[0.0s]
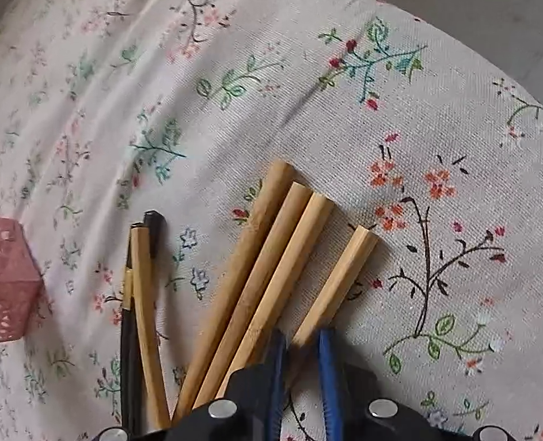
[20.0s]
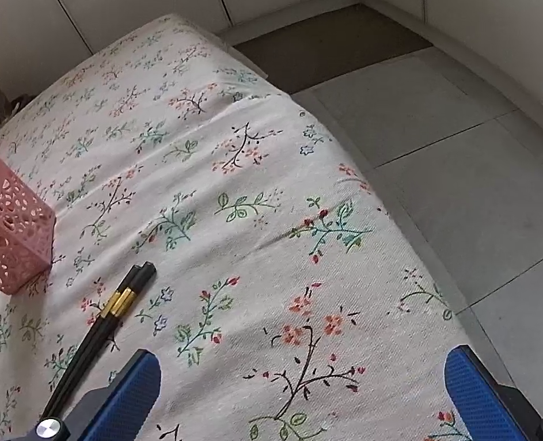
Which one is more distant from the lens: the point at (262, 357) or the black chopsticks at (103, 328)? The black chopsticks at (103, 328).
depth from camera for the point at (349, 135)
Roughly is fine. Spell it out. Sixty-seven centimetres.
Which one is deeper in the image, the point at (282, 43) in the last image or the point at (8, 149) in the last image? The point at (282, 43) in the last image.
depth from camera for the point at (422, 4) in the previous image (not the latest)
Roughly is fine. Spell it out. Forty-two centimetres.
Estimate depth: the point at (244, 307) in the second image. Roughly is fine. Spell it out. Eighteen centimetres.
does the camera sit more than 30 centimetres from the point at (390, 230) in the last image No.
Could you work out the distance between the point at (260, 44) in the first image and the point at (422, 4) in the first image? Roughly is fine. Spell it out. Forty-three centimetres.
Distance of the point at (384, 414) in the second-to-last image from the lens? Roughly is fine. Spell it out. Seven centimetres.
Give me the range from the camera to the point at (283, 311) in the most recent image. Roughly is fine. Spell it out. Seventeen centimetres.
